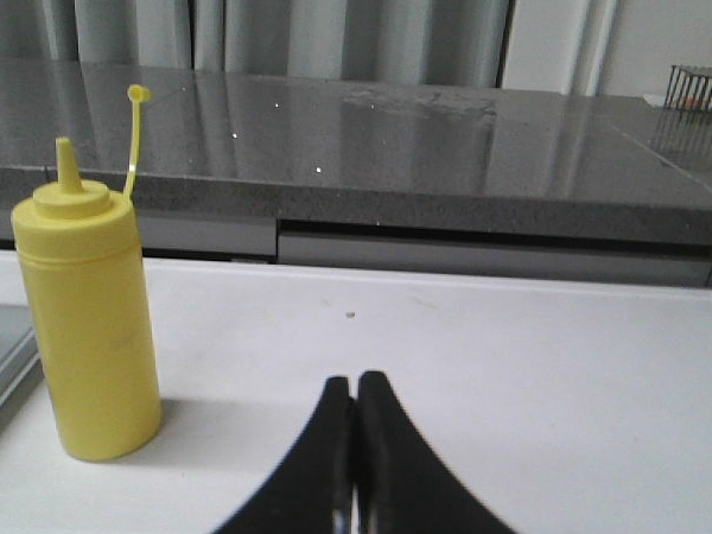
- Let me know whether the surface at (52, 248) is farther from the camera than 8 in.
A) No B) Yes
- B)
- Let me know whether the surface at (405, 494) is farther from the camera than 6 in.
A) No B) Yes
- A)
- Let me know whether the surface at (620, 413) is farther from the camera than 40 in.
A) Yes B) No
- B)
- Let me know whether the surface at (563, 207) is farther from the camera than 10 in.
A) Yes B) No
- A)
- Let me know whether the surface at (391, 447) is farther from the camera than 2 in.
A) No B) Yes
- B)
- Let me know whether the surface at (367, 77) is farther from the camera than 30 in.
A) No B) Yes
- B)
